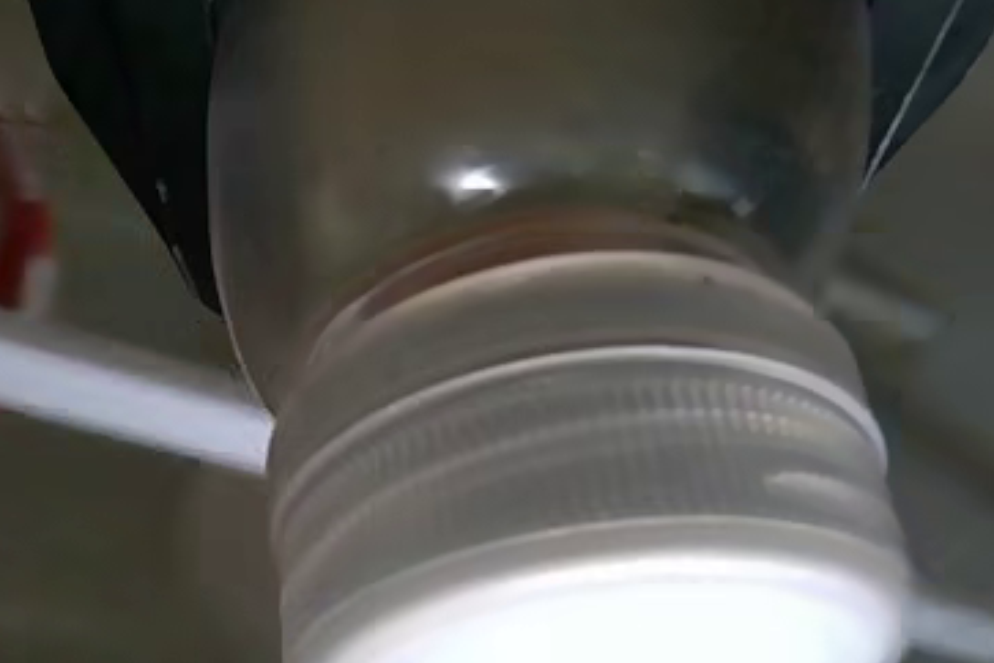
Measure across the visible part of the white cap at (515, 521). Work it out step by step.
Physical size ≈ 3.6 cm
Opposite edges: (275, 548), (882, 481)
Size in the image = √((882 - 275)² + (548 - 481)²) = 611 px
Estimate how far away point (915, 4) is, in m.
0.07
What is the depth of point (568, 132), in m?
0.06
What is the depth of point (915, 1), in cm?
6.8
